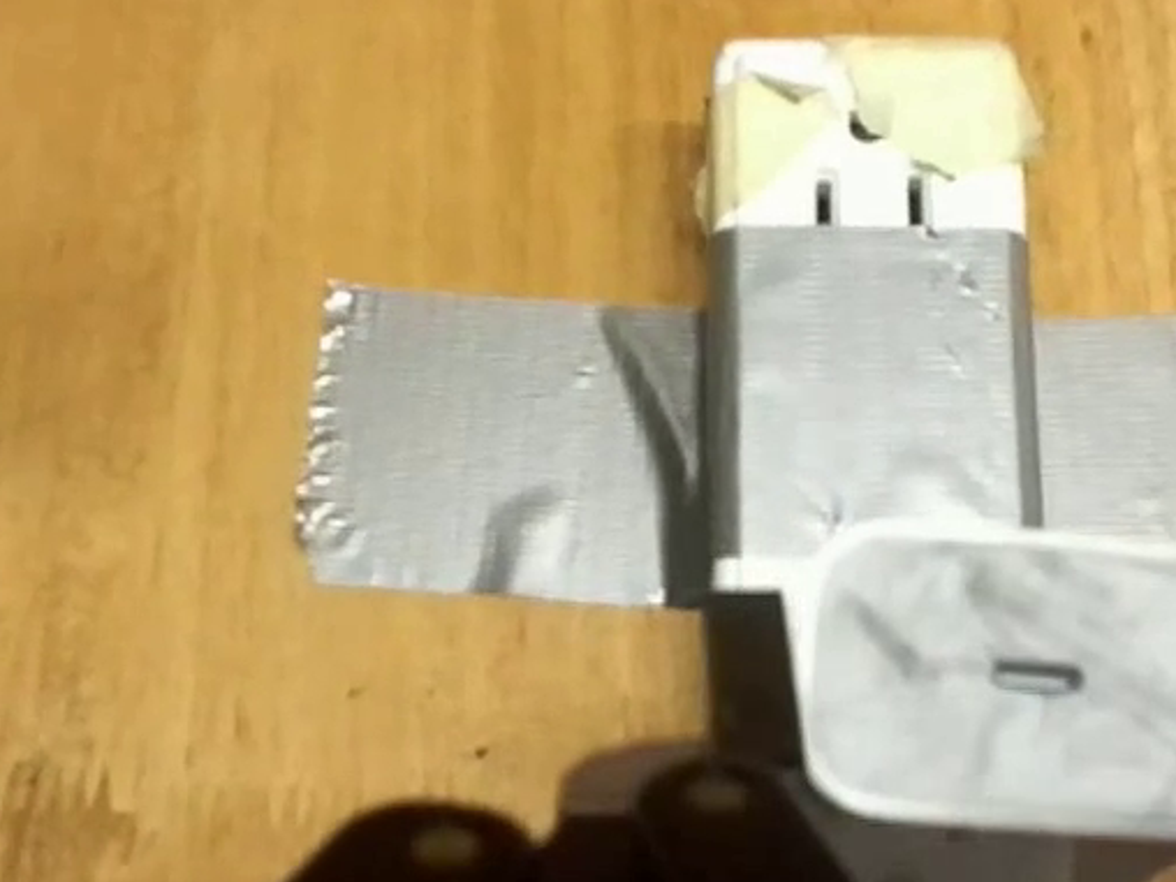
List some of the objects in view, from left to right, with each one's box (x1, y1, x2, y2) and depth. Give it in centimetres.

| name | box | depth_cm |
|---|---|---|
| silver duct tape | [701, 227, 1042, 560] | 23.6 |
| white power strip | [701, 37, 1039, 234] | 24.8 |

